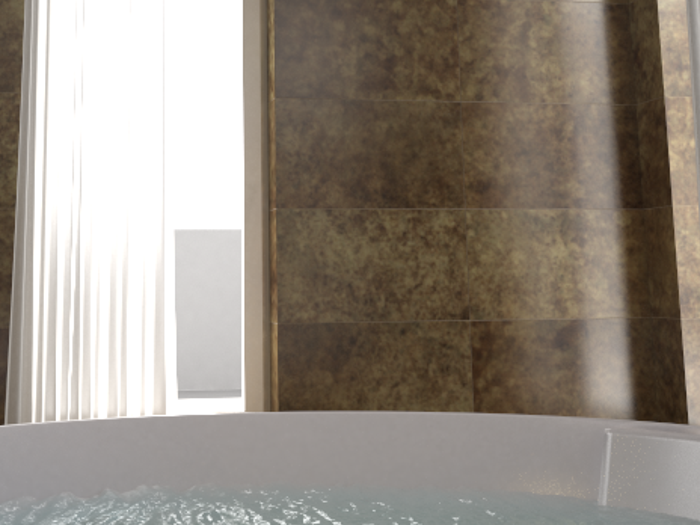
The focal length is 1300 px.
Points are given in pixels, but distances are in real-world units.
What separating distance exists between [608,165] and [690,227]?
34 cm

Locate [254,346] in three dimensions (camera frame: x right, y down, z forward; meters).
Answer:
(-0.31, 0.26, 4.29)

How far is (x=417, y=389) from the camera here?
4.31m

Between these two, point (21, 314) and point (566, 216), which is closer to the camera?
point (21, 314)

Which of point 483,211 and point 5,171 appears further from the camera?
point 483,211

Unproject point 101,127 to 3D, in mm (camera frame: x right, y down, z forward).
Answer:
(-776, -417, 4042)

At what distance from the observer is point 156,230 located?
4.06m

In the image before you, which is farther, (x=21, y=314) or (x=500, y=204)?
(x=500, y=204)

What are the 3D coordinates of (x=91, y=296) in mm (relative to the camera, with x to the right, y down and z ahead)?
(-787, 100, 4016)

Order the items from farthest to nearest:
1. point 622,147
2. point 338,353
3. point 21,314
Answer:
point 622,147 → point 338,353 → point 21,314

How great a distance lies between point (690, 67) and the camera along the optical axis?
408 cm

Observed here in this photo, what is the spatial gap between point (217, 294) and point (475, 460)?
13.6ft

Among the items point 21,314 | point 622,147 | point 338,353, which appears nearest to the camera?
point 21,314

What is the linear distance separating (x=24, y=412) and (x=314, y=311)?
938 mm

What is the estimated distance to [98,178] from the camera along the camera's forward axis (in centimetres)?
403

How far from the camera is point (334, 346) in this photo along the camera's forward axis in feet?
13.9

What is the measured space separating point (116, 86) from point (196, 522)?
2084mm

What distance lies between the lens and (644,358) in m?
4.52

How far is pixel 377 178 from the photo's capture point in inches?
169

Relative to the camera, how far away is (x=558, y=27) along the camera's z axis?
14.7 feet

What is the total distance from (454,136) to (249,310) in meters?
0.88

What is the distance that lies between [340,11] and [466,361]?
1.20 meters

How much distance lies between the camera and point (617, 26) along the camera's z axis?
178 inches
